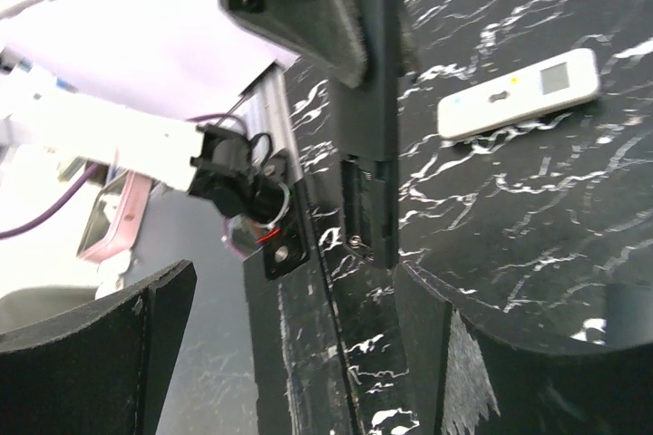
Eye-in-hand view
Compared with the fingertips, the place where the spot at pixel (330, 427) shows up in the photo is lower.
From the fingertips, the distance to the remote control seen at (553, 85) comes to 30.8 centimeters.
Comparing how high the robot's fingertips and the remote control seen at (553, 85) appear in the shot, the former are lower.
